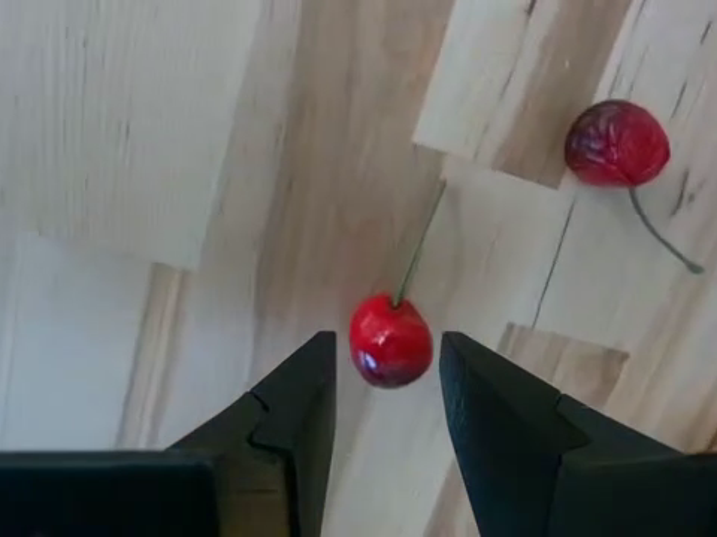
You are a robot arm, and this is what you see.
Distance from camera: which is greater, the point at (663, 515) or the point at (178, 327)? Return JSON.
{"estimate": "point at (178, 327)"}
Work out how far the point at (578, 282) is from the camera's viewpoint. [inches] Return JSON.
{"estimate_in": 5.5}
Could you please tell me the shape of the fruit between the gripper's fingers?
It is roughly round, with a thin stem sticking out.
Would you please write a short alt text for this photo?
A black gripper is poised over a light wooden surface with two red cherries on it.
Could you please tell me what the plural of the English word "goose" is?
Geese
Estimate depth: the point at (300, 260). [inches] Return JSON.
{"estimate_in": 5.0}
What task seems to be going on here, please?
Picking up a cherry
